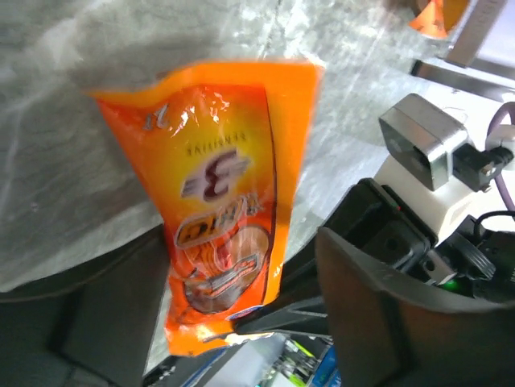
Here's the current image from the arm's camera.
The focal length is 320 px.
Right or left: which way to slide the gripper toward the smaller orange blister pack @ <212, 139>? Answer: That's left.
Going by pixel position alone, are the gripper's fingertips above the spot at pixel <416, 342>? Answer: Yes.
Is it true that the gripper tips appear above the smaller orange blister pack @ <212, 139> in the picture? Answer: No.
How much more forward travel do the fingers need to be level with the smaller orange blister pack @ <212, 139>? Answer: About 6 millimeters.
